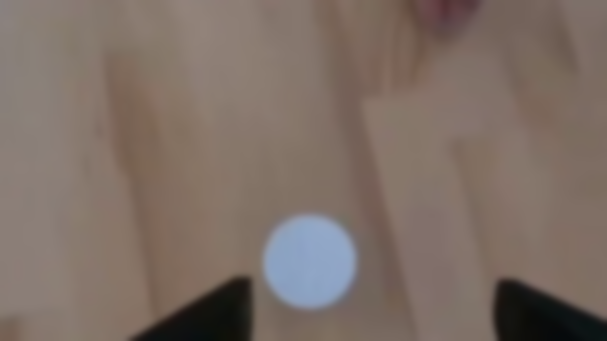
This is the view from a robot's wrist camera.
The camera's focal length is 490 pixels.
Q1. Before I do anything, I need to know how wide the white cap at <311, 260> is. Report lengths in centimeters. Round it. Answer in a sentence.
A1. The true width of the white cap at <311, 260> is 4 cm.

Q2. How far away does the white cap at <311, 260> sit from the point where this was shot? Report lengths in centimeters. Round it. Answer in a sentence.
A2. Measured from the camera, the white cap at <311, 260> is 20 cm away.

